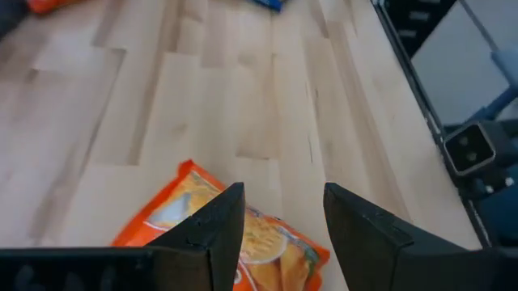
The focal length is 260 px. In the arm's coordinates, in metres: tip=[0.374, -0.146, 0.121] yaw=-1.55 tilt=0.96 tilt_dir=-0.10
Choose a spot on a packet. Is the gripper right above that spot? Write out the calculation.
Packet: at (259, 242)
Spot straight below the gripper: (256, 245)
Gap right in the image ≈ 0.002 m
Gap up in the image ≈ 0.003 m
Image right, in the arm's axes = (cos(yaw), sin(yaw)) = (cos(-1.55), sin(-1.55)) = (0.021, -1.000)
Image up, in the arm's axes = (-sin(yaw), cos(yaw)) = (1.000, 0.021)
Move = gap right × image right + gap up × image up = 0.002 × (0.021, -1.000) + 0.003 × (1.000, 0.021) = (0.003, -0.002) m
Goal = tip + move = (0.374, -0.146) + (0.003, -0.002) = (0.377, -0.148) m
Length of the move = √(0.003² + (-0.002)²) = 0.004 m
Lined up (within 0.02 m)? 0.004 < 0.02, so yes
